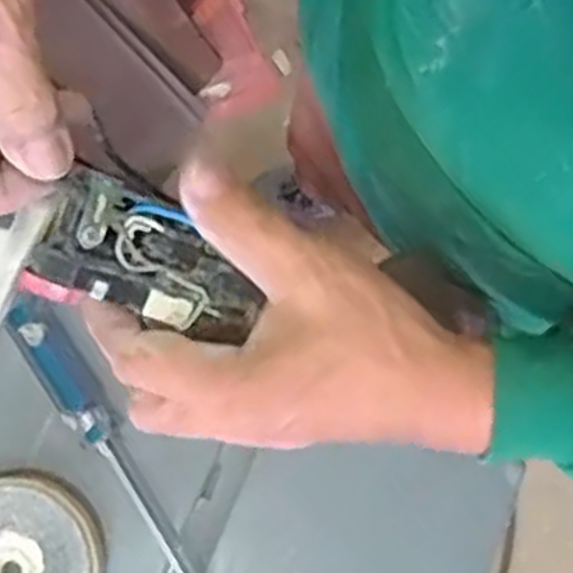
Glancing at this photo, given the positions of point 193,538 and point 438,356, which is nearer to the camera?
point 438,356

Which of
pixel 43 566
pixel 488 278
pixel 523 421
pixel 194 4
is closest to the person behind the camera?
pixel 523 421

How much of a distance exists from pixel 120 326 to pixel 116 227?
41 millimetres

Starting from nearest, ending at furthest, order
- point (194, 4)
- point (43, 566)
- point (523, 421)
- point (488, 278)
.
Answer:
point (523, 421)
point (488, 278)
point (43, 566)
point (194, 4)

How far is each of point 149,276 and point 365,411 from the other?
3.93 inches

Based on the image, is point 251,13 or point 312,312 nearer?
point 312,312

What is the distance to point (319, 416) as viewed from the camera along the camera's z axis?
353 millimetres

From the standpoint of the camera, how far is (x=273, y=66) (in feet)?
4.935

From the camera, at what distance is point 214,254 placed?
36.5 centimetres

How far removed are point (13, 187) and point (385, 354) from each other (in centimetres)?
15.3

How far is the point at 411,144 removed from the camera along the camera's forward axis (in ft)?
1.270

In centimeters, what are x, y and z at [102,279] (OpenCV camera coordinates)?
(-6.9, -0.3, 34.7)

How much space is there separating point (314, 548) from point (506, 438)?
23.7cm

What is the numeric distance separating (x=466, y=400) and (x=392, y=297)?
1.90 inches

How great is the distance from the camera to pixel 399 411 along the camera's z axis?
1.152 feet

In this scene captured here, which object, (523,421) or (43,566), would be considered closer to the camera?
(523,421)

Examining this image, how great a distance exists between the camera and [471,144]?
34.0cm

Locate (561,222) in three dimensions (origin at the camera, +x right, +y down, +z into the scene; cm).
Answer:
(10.4, -2.4, 33.4)

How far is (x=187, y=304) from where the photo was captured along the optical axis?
14.56 inches

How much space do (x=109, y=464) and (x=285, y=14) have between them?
3.604 ft

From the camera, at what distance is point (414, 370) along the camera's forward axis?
34.4 centimetres

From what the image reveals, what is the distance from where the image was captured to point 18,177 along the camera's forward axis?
34.0 centimetres

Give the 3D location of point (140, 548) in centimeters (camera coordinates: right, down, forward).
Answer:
(-8.7, 15.6, 56.3)
